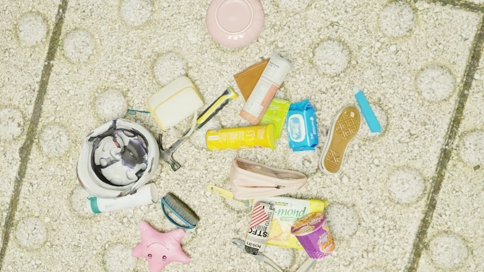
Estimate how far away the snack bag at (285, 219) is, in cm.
109.0
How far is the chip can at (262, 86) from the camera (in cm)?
106.3
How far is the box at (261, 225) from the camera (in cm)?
103.6
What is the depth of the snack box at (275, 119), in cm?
109.1
